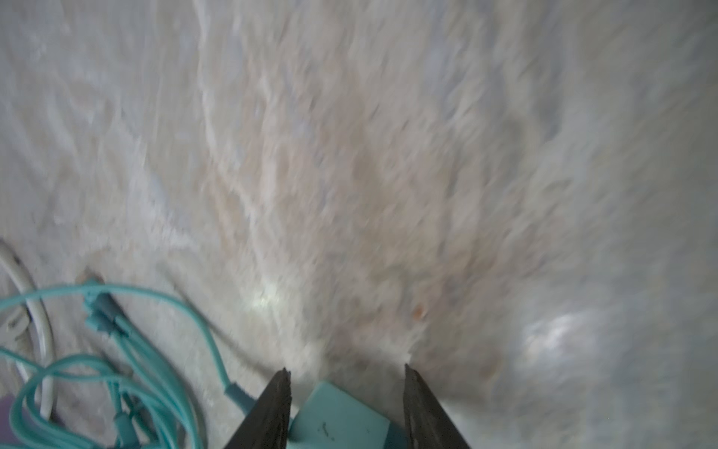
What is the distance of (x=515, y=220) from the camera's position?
2.98 inches

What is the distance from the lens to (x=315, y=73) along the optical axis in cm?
9.1

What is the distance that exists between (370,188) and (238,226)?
65 millimetres

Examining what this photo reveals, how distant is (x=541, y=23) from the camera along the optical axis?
0.216 ft

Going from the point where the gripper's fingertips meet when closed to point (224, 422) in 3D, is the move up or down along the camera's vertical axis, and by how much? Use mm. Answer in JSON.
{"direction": "down", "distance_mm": 48}

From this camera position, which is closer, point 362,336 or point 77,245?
point 362,336

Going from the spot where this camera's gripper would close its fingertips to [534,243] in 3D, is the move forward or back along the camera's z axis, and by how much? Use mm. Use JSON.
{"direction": "back", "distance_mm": 19}

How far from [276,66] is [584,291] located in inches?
4.87

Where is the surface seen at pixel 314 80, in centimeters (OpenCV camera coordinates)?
(-1.1, -5.5, 9.1)

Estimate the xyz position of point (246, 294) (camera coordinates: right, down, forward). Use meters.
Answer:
(-0.048, 0.024, 0.122)

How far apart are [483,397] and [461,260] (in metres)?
0.047

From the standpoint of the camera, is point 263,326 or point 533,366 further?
point 263,326

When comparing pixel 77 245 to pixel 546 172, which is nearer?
pixel 546 172

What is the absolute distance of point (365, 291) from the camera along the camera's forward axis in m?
0.099

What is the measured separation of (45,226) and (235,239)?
181 mm

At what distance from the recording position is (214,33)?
10.3 centimetres

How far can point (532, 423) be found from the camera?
8.4cm

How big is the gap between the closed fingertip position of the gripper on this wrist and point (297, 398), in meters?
0.041

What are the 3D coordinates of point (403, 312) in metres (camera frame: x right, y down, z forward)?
(0.021, 0.025, 0.094)

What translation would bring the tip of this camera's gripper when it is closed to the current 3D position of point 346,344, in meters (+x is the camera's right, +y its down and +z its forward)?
(0.001, -0.010, 0.012)

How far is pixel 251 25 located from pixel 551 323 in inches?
5.62

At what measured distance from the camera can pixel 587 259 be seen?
71mm

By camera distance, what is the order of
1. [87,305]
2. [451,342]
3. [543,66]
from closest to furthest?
[543,66] → [451,342] → [87,305]

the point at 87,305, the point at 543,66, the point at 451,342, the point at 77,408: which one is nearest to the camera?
the point at 543,66

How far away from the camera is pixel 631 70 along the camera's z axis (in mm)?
61

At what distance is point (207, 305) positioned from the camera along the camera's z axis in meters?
0.134

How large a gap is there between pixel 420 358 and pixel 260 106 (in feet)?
0.365
